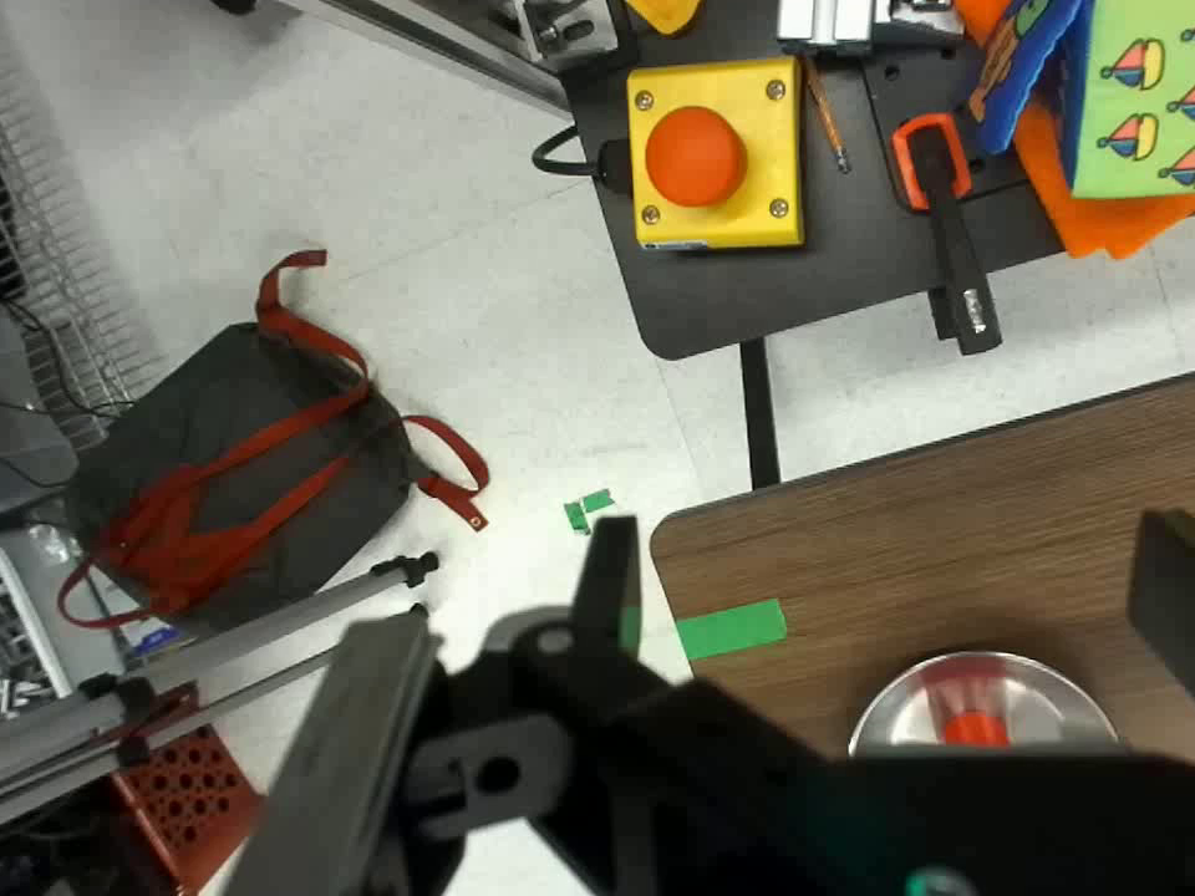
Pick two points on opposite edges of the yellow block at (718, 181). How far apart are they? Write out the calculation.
Actual size ≈ 9.1 cm
Edges: (713, 63), (721, 248)
Size in pixels = √((721 - 713)² + (248 - 63)²) = 185 px
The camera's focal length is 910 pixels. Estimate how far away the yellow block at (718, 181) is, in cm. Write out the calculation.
Depth = focal length · actual size / size in pixels = 910 · 9.1 / 185 = 44.8 cm
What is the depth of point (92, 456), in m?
1.122
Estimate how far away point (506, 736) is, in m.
0.112
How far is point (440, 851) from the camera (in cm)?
10.9
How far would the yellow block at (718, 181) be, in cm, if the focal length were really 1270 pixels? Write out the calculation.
Depth = focal length · actual size / size in pixels = 1270 · 9.1 / 185 = 62.5 cm
